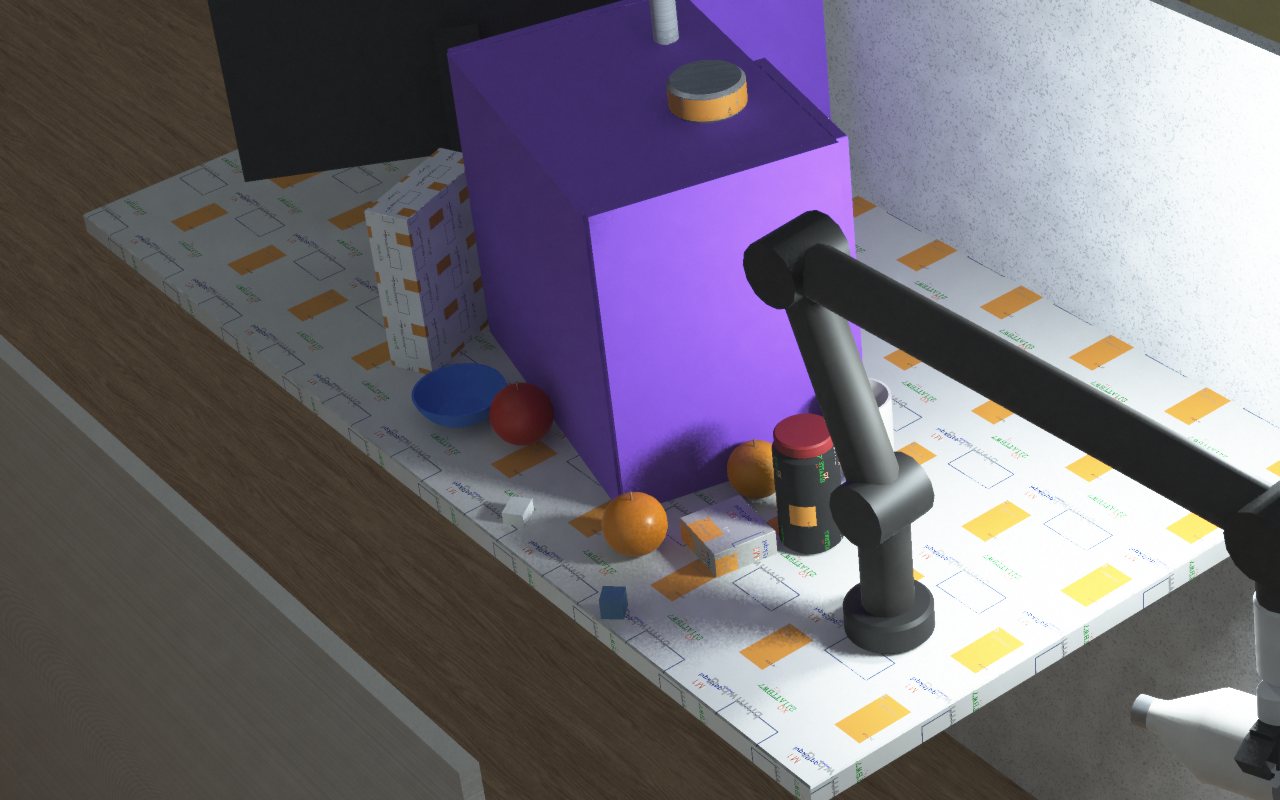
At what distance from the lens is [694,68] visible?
3007mm

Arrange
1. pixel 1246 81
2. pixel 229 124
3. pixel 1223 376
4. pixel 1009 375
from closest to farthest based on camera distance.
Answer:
pixel 1009 375
pixel 1246 81
pixel 1223 376
pixel 229 124

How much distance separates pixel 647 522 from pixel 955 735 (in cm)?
111.5

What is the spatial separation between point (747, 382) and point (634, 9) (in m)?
0.481

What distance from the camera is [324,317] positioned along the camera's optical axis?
11.309 feet

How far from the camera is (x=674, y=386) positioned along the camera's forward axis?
299.2 cm

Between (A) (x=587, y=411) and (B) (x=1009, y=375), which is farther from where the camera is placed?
(A) (x=587, y=411)

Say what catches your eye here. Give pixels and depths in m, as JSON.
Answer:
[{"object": "block", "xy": [613, 602], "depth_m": 2.895}, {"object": "box", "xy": [728, 536], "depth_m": 2.954}]

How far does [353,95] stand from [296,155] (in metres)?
0.110

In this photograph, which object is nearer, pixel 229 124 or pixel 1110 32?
pixel 1110 32

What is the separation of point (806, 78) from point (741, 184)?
1.868 ft

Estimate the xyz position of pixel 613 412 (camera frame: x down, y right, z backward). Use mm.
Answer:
(13, -28, -2978)

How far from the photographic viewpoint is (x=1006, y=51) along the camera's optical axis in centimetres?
318.9

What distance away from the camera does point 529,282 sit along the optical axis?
313.2 cm

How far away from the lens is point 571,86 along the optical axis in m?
3.076

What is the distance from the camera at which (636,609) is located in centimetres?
291.8

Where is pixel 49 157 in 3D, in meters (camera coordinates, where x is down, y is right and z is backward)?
(-0.482, -1.175, -5.599)

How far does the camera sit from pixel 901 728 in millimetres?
2727
